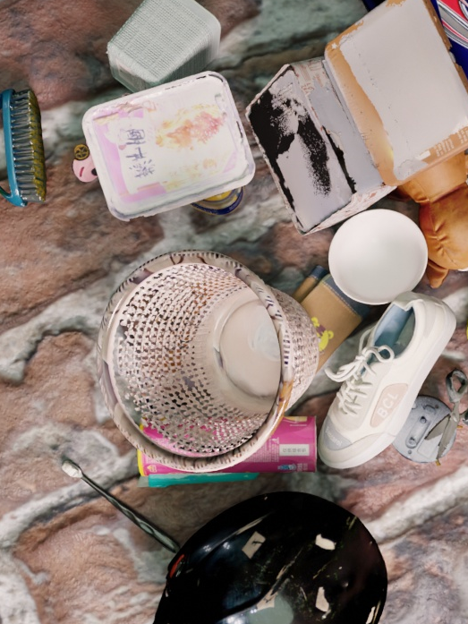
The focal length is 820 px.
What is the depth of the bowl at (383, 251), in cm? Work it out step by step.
Edge pixels: (328, 257), (427, 257)
Physical span parallel to the image plane ≈ 12.2 cm
Apparent span = 427 − 328 = 99 px
Depth = focal length × physical span / apparent span = 820 × 12.2 / 99 = 101.1 cm
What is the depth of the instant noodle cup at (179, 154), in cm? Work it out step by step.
Edge pixels: (95, 170), (241, 123)
Physical span parallel to the image plane ≈ 17.9 cm
Apparent span = √((241 − 95)² + (170 − 123)²) = 153 px
Depth = focal length × physical span / apparent span = 820 × 17.9 / 153 = 95.9 cm
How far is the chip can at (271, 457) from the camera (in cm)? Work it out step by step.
Edge pixels: (138, 451), (316, 447)
Physical span parallel to the image plane ≈ 21.5 cm
Apparent span = √((316 − 138)² + (451 − 447)²) = 178 px
Depth = focal length × physical span / apparent span = 820 × 21.5 / 178 = 99.0 cm
